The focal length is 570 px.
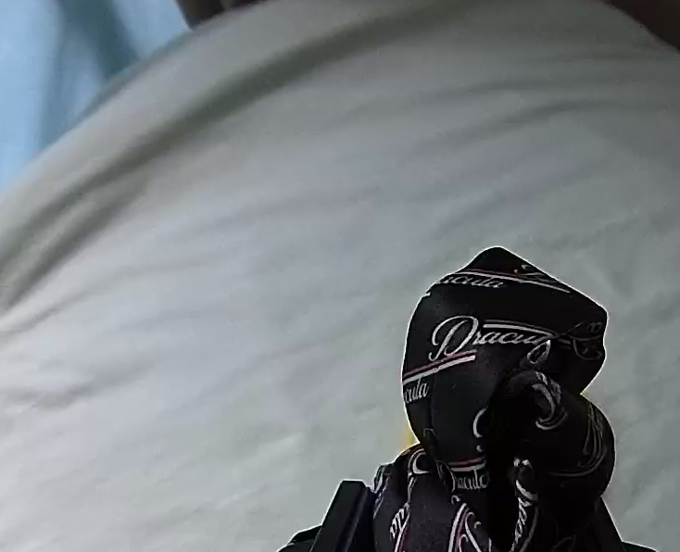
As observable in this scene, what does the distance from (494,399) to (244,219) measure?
37.1cm

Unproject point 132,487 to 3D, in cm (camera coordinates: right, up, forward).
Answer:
(-14.2, -13.0, 34.0)

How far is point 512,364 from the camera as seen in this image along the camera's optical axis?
0.273 feet

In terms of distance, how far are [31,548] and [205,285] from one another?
23.3 centimetres

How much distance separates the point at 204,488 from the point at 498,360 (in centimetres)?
29.0

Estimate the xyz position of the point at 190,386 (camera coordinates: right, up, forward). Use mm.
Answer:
(-102, -70, 369)

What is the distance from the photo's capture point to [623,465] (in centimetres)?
26.6

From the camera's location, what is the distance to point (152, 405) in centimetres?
37.0

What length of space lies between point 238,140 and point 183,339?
18.5cm

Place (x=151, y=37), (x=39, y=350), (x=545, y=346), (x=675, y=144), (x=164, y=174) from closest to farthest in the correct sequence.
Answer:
1. (x=545, y=346)
2. (x=675, y=144)
3. (x=39, y=350)
4. (x=164, y=174)
5. (x=151, y=37)

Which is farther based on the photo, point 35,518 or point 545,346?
point 35,518

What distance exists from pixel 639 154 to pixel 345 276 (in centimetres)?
23.9

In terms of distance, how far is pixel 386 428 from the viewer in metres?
0.318

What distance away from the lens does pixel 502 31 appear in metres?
0.490

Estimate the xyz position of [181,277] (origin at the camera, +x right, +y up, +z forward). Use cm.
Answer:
(-12.1, 0.2, 42.3)

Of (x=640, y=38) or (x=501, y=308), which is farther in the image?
(x=640, y=38)

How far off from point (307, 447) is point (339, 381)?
0.045m

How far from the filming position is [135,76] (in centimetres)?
54.7

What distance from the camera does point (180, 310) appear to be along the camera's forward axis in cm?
40.5

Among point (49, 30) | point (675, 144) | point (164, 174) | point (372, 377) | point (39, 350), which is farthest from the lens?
point (49, 30)

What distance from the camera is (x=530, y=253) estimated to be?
35.8 centimetres

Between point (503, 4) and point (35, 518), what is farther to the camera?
point (503, 4)

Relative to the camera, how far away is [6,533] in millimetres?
348
